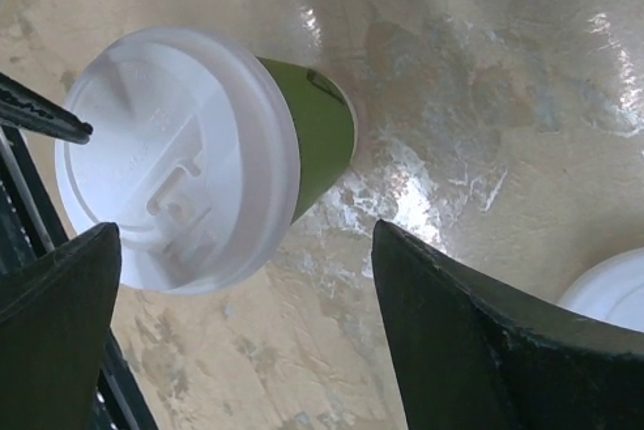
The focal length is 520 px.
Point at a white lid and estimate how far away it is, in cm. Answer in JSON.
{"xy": [188, 162], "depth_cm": 15.4}
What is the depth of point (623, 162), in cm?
19.9
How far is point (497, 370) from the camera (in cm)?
7.3
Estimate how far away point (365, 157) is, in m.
0.25
